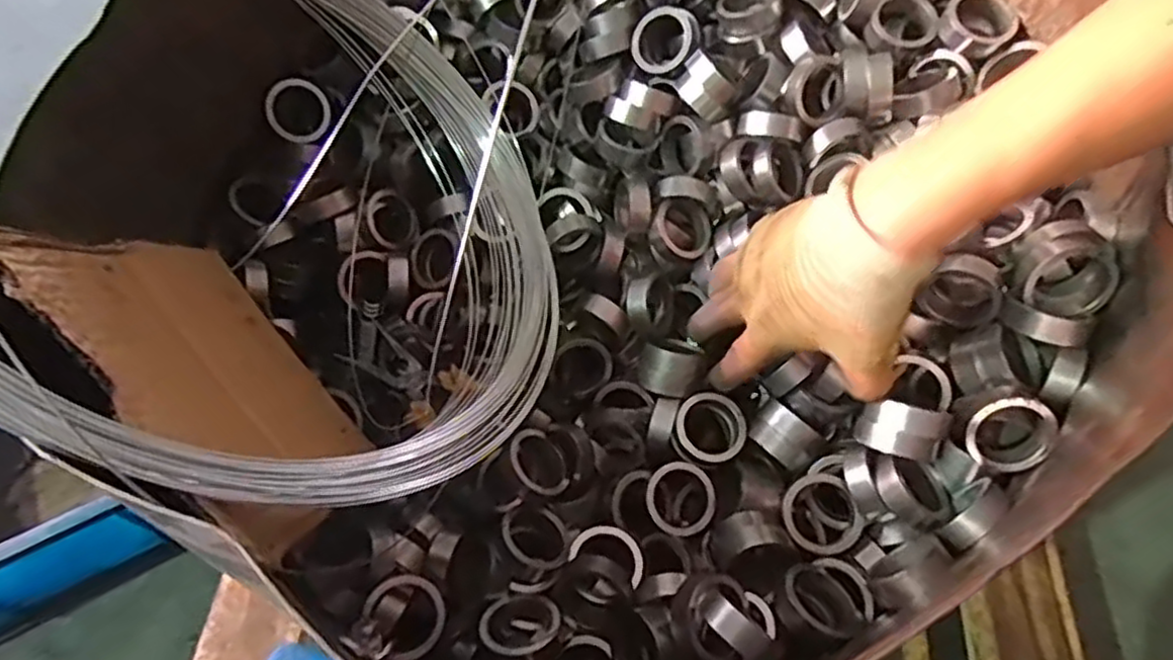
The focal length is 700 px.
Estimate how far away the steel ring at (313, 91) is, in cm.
51.9
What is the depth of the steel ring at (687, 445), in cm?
44.8
